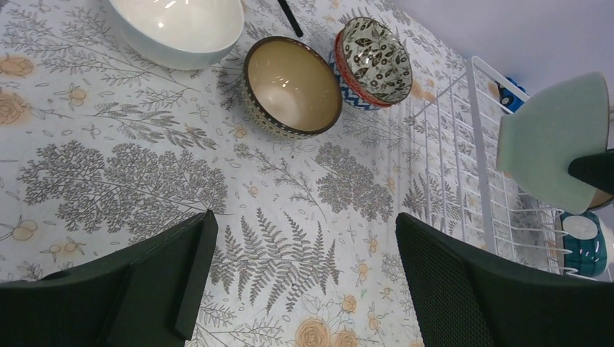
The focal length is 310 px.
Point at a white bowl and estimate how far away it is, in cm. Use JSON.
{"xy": [181, 25], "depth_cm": 32.6}
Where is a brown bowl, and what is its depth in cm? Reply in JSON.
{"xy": [293, 87], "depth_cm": 36.8}
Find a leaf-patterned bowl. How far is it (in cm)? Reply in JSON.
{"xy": [375, 58], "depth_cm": 43.3}
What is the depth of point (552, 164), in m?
0.241
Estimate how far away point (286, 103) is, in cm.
36.9
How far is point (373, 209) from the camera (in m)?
0.399
